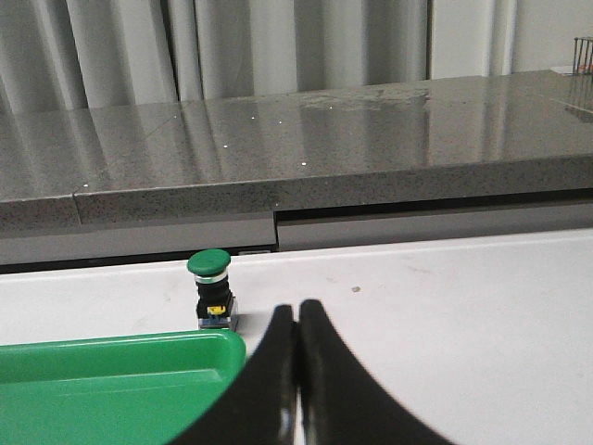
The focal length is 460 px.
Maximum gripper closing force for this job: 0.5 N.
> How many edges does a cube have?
A cube has 12 edges.
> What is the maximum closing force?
The maximum closing force is 0.5 N.
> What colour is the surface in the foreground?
The surface in the foreground is white.
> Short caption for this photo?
Green-capped object behind a green tray
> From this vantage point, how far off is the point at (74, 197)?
0.524 metres
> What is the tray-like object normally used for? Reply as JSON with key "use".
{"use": "holding or carrying items"}
